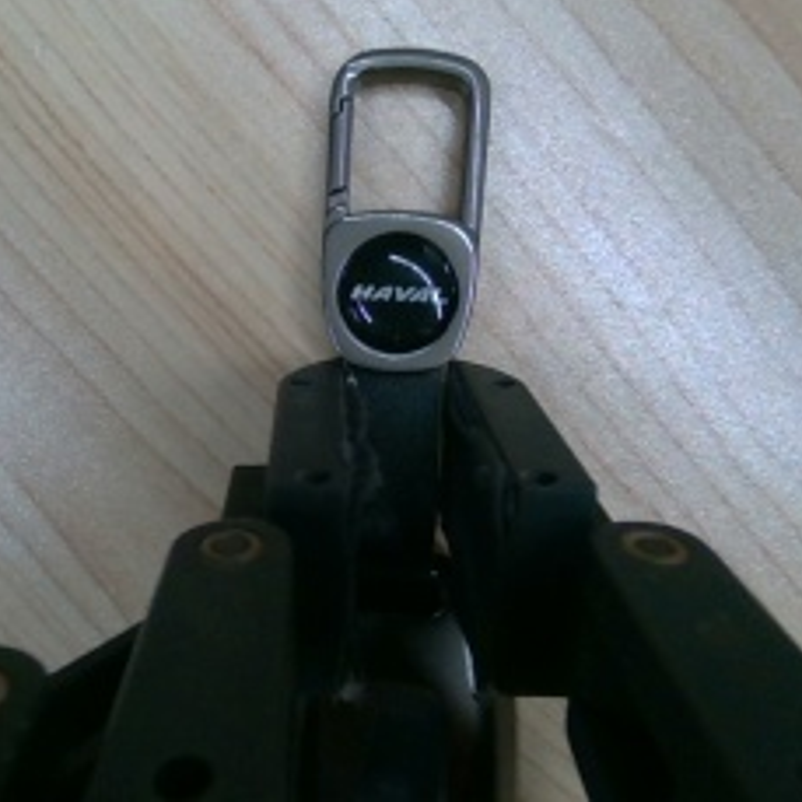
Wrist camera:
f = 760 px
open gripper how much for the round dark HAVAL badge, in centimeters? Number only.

1.3

